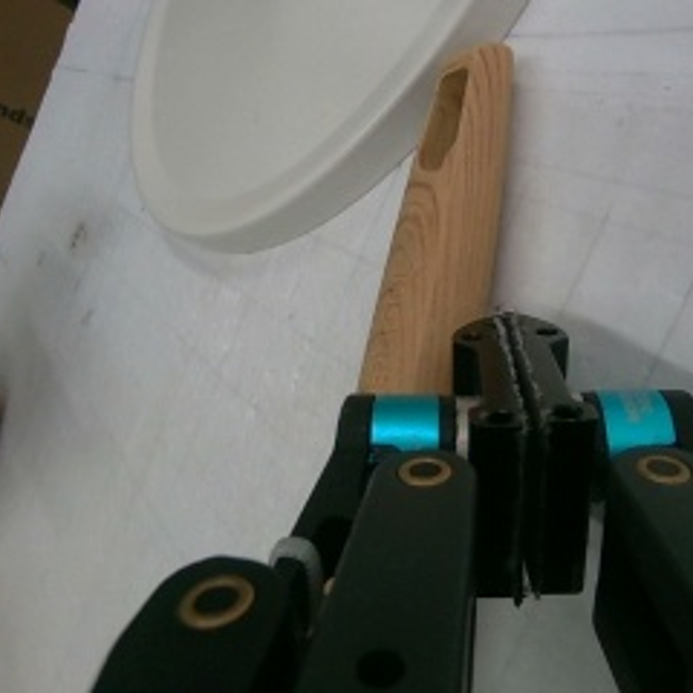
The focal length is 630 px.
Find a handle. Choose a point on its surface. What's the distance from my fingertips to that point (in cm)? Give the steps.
Where the fingertips would meet: pixel (488, 382), depth ≈ 11.2 cm
Handle: pixel (437, 281), depth ≈ 10.3 cm
Ahead = object depth - fingertip depth = 10.3 - 11.2 = -0.9 cm
Right of the fingertips ≈ -0.9 cm
Down from the fingertips ≈ -1.7 cm
Distance = sqrt(ahead^2 + right^2 + down^2) = sqrt((-0.9)^2 + (-0.9)^2 + (-1.7)^2) = 2.1 cm
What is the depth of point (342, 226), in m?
0.156
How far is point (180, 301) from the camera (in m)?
0.208
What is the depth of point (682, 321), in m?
0.093
